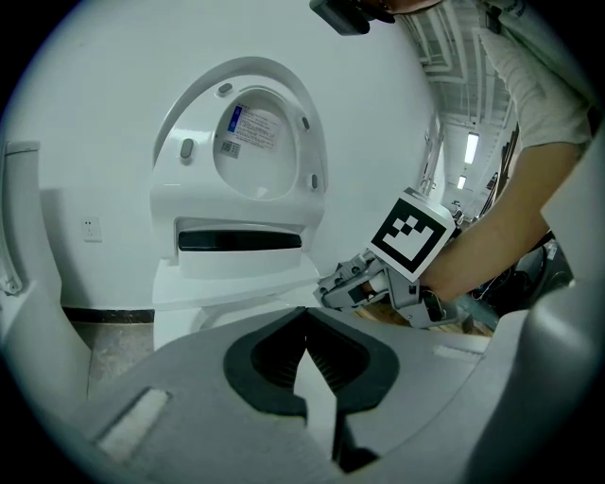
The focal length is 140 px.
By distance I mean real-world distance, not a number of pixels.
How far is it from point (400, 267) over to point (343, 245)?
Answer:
The distance is about 90.1 centimeters.
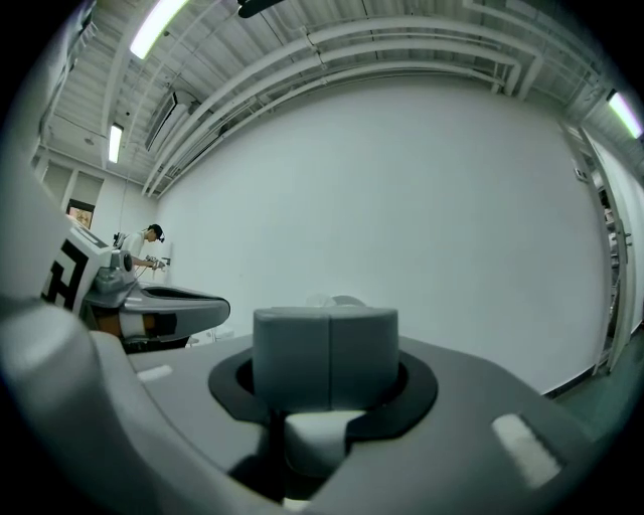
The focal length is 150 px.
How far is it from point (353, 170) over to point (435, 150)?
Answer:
The distance is about 43.4 centimeters.
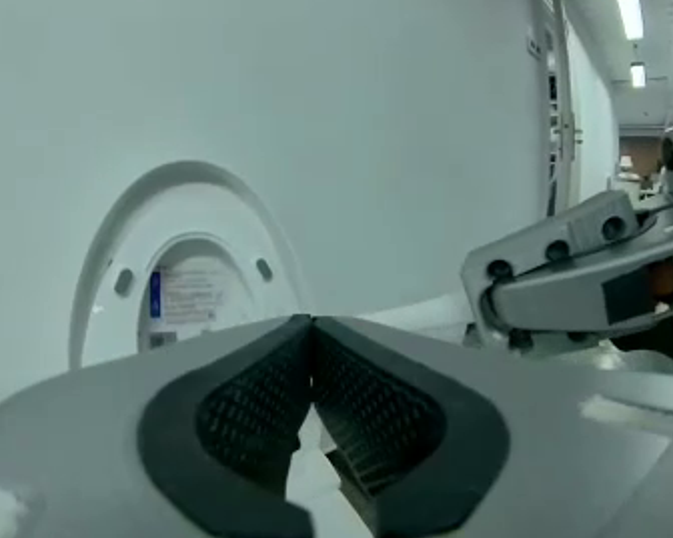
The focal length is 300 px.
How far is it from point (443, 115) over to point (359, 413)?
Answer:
The distance is about 102.9 centimeters.
